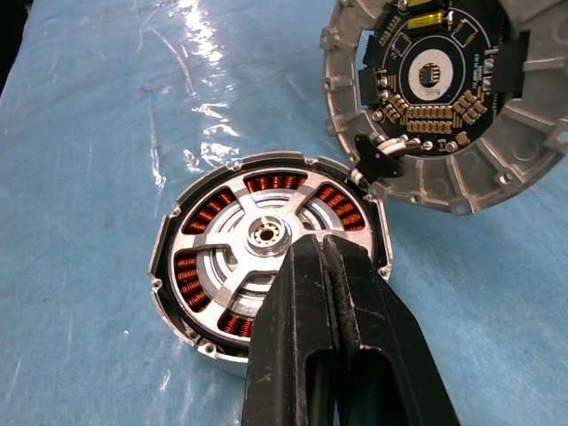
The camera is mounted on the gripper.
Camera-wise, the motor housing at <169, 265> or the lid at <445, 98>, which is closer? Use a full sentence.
Of the motor housing at <169, 265> and the lid at <445, 98>, the shallower in depth is the lid.
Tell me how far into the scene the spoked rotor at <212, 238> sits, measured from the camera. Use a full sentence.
The spoked rotor at <212, 238> has a depth from the camera of 139mm.
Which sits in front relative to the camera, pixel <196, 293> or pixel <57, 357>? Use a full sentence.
Between pixel <57, 357> and pixel <196, 293>, the nearer to the camera turns out to be pixel <196, 293>.
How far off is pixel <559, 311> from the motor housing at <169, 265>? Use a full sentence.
The straight-line distance between the motor housing at <169, 265> and pixel <559, 311> is 151mm.
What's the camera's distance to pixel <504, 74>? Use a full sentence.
From where the picture was taken, pixel <504, 74> is about 91mm away.
